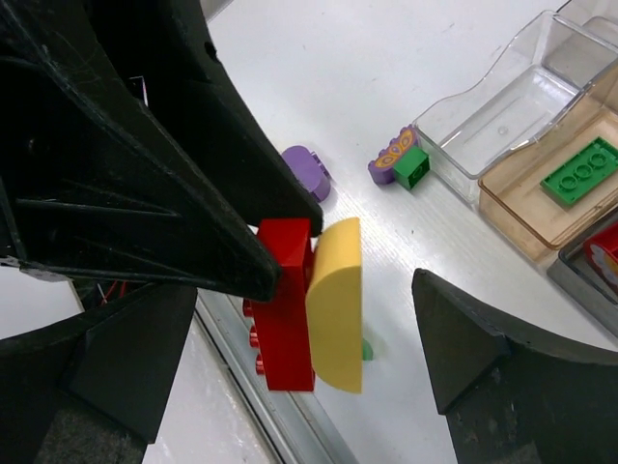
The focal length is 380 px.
left/right shift for the green brick at x=593, y=164: 247 mm to the right.
the green brick at x=593, y=164 depth from viewpoint: 330 mm.
